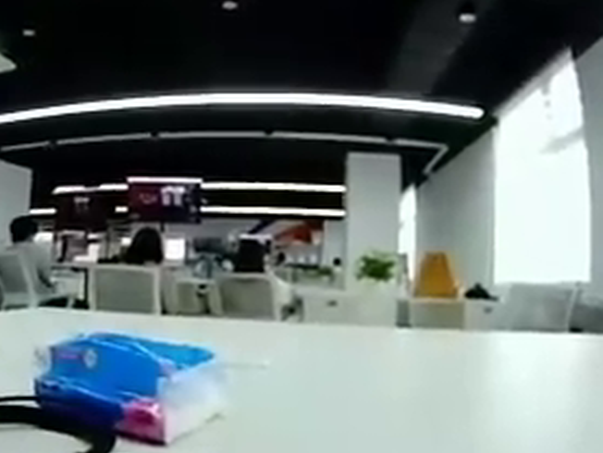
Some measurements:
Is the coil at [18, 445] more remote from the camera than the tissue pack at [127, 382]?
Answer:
No
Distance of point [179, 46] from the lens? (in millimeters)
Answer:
It's 3372 mm away.
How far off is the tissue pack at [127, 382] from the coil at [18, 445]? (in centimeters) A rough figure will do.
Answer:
Around 10 cm.
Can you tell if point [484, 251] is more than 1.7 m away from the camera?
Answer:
Yes
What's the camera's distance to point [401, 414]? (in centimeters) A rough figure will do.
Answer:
I'd estimate 41 cm.
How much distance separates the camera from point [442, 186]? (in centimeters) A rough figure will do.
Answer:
Point [442, 186] sits about 491 cm away.
